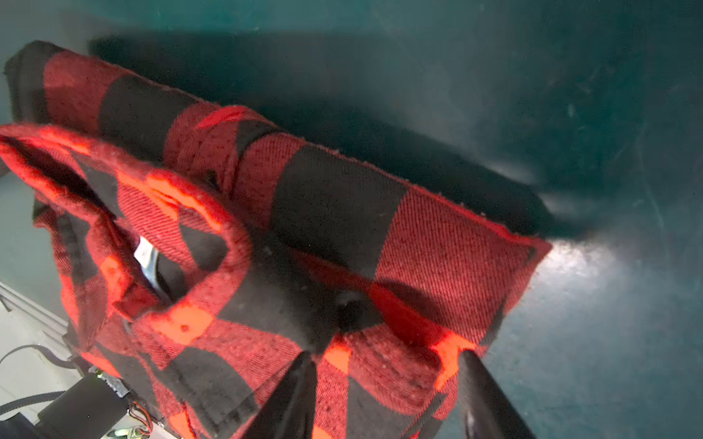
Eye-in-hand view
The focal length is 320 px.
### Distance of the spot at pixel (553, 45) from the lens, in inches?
about 3.1 in

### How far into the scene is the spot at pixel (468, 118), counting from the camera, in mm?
about 99 mm

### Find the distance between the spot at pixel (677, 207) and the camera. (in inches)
about 3.3 in

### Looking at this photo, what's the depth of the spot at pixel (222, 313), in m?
about 0.116 m

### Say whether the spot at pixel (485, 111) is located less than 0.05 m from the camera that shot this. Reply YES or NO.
NO

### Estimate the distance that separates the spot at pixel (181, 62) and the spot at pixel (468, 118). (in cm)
about 13.2 cm

